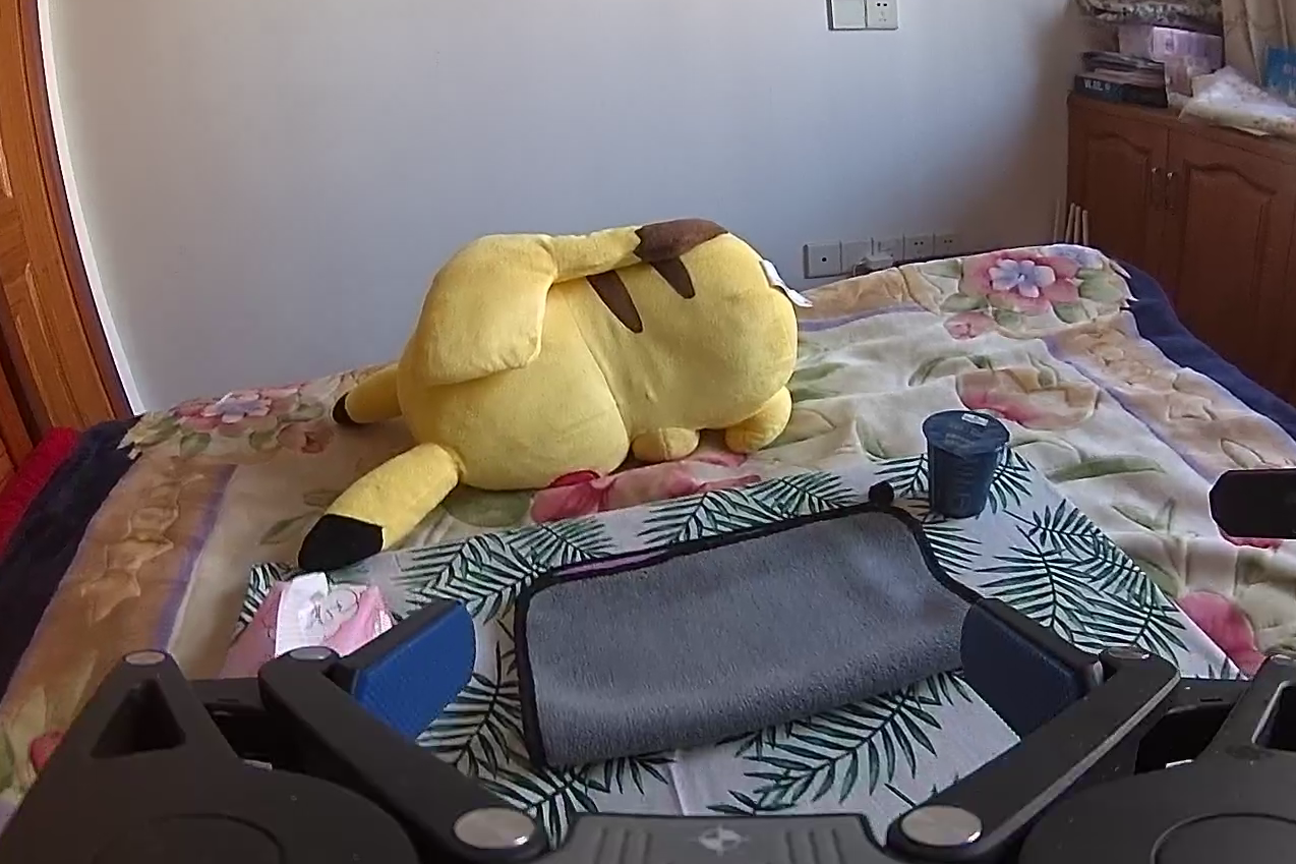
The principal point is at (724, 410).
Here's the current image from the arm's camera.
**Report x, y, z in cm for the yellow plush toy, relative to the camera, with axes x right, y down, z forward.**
(-15.1, -6.4, 64.8)

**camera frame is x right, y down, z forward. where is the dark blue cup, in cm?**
(18.5, 1.0, 55.3)

